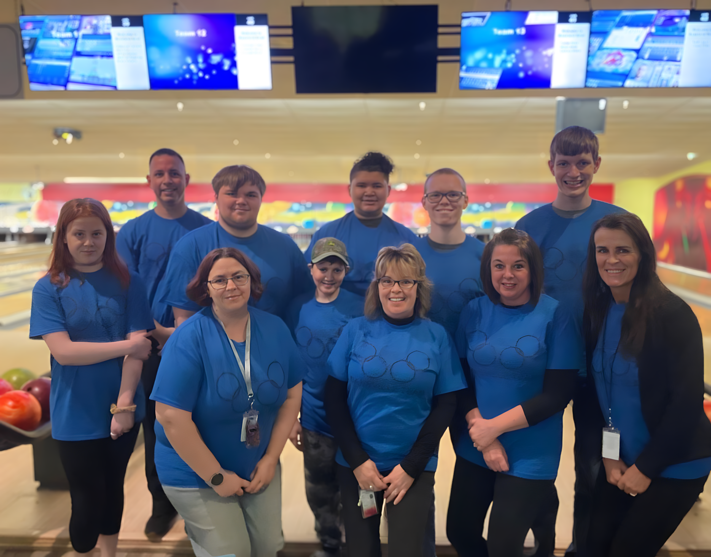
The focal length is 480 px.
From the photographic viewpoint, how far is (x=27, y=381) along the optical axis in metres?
2.19

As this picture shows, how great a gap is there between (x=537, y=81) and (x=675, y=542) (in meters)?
2.07

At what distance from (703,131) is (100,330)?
19.2ft

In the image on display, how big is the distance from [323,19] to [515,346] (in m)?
1.92

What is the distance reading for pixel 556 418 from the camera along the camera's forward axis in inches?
49.8

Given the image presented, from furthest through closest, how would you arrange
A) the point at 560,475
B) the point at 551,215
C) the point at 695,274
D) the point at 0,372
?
the point at 695,274
the point at 0,372
the point at 560,475
the point at 551,215

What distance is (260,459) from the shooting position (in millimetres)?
1258

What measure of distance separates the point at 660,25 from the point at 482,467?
2.28 m

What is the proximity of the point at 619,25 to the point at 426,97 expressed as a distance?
163 centimetres

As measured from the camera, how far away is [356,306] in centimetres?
149

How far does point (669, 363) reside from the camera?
1140mm

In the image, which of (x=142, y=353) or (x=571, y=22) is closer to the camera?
(x=142, y=353)

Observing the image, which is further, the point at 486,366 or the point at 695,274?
the point at 695,274

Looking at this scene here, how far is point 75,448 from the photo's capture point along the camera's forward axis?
4.46ft

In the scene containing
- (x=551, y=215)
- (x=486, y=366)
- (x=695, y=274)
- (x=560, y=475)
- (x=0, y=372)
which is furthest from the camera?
(x=695, y=274)

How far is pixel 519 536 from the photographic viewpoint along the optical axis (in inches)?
48.8

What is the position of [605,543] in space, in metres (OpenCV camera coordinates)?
(0.66, 0.70, 1.26)

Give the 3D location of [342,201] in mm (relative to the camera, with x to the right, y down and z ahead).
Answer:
(-187, -1149, 7141)

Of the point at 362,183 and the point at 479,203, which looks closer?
the point at 362,183

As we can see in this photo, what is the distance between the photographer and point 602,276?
1.24 meters

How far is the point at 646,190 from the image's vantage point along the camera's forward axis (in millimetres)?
8500

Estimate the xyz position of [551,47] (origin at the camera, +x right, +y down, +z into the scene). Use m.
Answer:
(0.97, -1.14, 2.37)

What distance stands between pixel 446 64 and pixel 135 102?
2.50m
